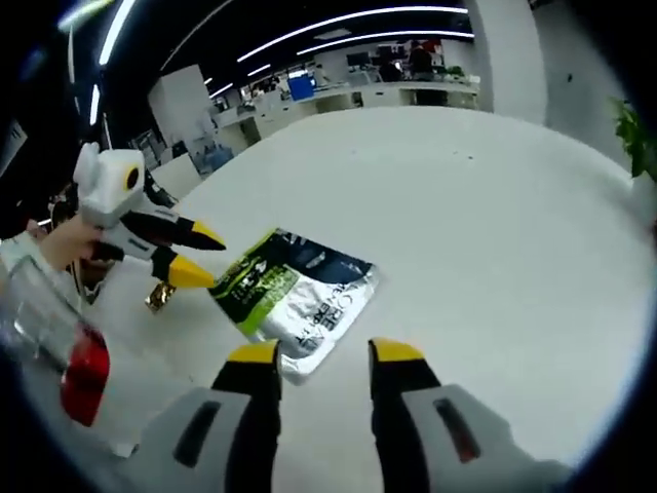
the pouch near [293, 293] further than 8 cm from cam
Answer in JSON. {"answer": true}
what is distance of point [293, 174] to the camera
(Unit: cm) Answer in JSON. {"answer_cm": 39.3}
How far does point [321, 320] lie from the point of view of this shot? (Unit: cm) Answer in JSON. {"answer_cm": 16.1}
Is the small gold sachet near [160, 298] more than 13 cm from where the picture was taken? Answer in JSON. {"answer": true}
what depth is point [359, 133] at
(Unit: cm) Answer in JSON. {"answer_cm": 50.0}
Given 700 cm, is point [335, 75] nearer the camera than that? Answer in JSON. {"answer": true}
